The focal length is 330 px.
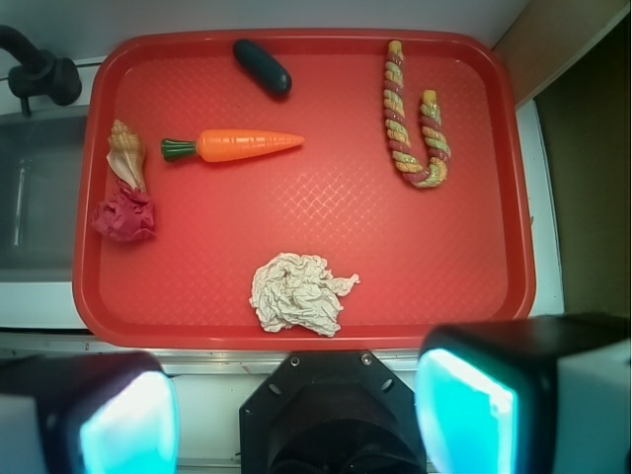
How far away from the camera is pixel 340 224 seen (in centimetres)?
30.1

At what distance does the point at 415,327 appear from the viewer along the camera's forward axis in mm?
290

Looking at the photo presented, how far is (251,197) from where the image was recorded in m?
0.302

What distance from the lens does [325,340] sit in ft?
0.897

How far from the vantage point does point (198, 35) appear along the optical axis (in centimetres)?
30.7

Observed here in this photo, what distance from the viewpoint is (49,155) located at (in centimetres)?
31.0

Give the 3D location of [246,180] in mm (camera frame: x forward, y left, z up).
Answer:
(304, 50, 57)

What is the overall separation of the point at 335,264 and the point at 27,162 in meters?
0.326

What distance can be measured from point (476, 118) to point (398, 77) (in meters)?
0.090

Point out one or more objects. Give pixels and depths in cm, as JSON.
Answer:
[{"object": "white wad", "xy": [295, 293], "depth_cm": 27.0}, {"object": "carrot", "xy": [242, 146], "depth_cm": 28.8}]

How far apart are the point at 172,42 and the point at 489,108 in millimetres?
320

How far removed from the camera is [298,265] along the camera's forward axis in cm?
28.3

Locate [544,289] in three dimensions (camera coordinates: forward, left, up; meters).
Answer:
(0.301, -0.237, -0.047)

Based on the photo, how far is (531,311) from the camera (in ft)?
0.982

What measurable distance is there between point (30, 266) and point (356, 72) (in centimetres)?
37.3
